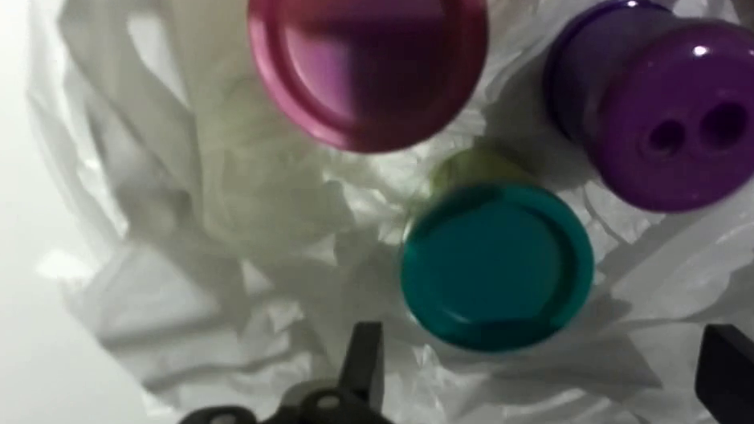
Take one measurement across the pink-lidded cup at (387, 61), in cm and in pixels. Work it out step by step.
Real size ≈ 4.9 cm
Opposite edges: (254, 61), (484, 61)
Size in the image = 484 - 254 = 230 px
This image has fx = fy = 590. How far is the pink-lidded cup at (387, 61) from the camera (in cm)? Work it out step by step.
Distance from the camera = focal length × real size / size in the image = 590 × 4.9 / 230 = 12.6 cm
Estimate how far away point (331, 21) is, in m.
0.122
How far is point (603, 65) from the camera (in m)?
0.145
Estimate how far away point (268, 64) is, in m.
0.126
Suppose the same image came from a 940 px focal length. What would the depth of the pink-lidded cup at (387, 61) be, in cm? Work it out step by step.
Distance from the camera = focal length × real size / size in the image = 940 × 4.9 / 230 = 20.0 cm
